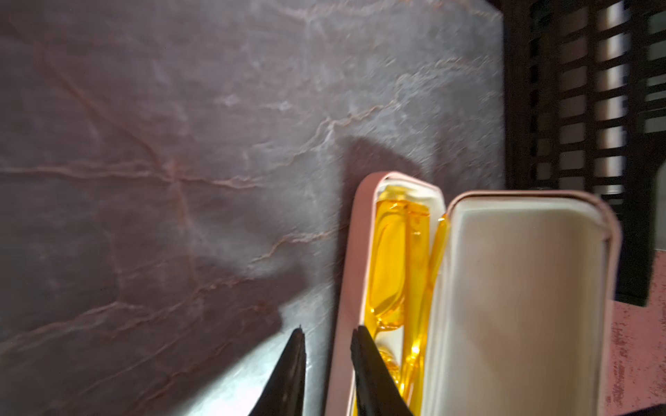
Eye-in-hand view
[request] Which has the larger depth value, the spot at [146, 377] or the spot at [303, 292]?
a: the spot at [146, 377] b: the spot at [303, 292]
[reply] b
[request] What is the distance between the spot at [146, 377] and the spot at [232, 234], measured point to point?
a: 1 cm b: 5 cm c: 2 cm d: 10 cm
[reply] b
[request] How far does the spot at [303, 292] sit from the spot at [80, 254]?
a: 8 cm b: 75 cm c: 16 cm d: 35 cm
[reply] a
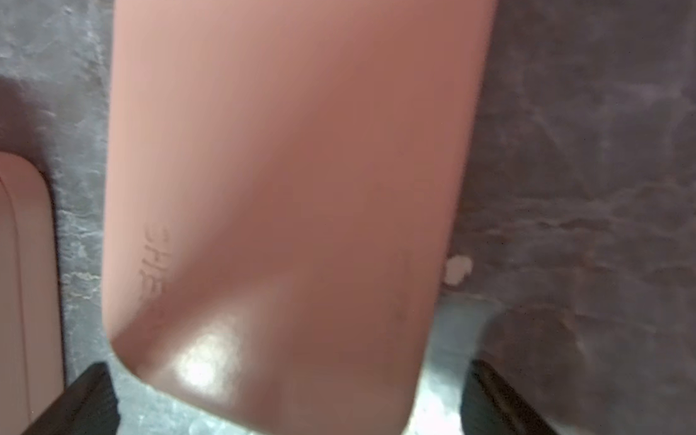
[request] What is the distance between the spot at [85, 197] and the spot at [630, 143], measured point to point?
a: 6 cm b: 14 cm
[reply] b
[request] How far does the spot at [261, 299] sit from the spot at [299, 340]?
a: 1 cm b: 3 cm c: 2 cm d: 4 cm
[reply] a
